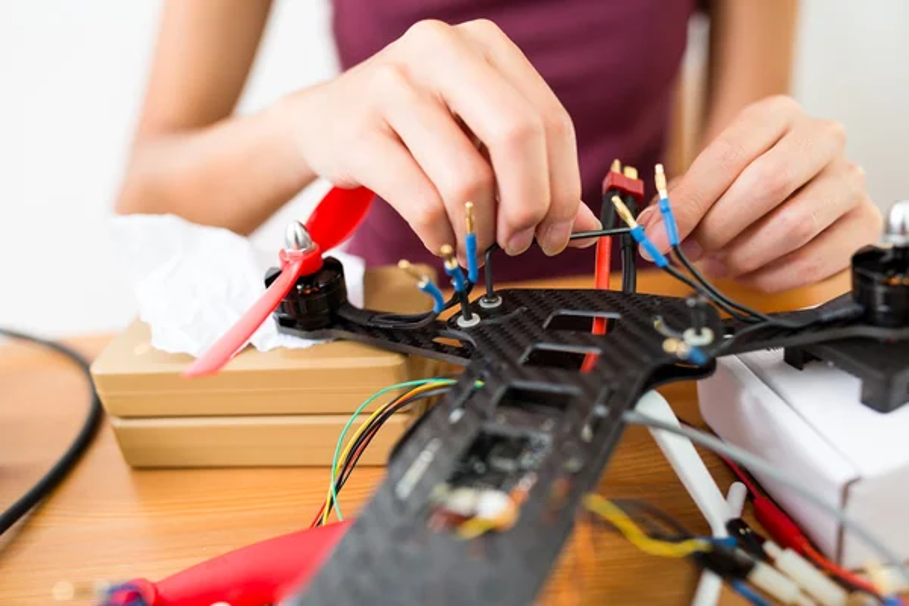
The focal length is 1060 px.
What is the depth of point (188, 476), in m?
0.39
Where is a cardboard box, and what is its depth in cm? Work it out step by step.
Location: (256, 394)
Edge pixels: (111, 421), (435, 364)
Apparent size = √((435 − 111)² + (421 − 364)²) = 329 px
True size ≈ 11.9 cm
Depth = focal length × true size / apparent size = 1060 × 11.9 / 329 = 38.3 cm
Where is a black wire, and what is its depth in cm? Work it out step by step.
Location: (571, 237)
Edge pixels: (484, 273), (626, 228)
Apparent size = √((626 − 484)² + (273 − 228)²) = 149 px
True size ≈ 5.2 cm
Depth = focal length × true size / apparent size = 1060 × 5.2 / 149 = 37.0 cm
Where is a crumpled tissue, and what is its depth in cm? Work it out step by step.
Location: (203, 282)
Edge pixels: (121, 261), (361, 303)
Apparent size = √((361 − 121)² + (303 − 261)²) = 244 px
True size ≈ 9.7 cm
Depth = focal length × true size / apparent size = 1060 × 9.7 / 244 = 42.1 cm
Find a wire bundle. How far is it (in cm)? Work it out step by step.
Location: (368, 434)
Edge pixels: (311, 524), (437, 377)
Apparent size = √((437 − 311)² + (524 − 377)²) = 194 px
True size ≈ 6.7 cm
Depth = focal length × true size / apparent size = 1060 × 6.7 / 194 = 36.6 cm
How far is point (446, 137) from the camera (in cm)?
36.2
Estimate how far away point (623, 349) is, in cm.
32.3
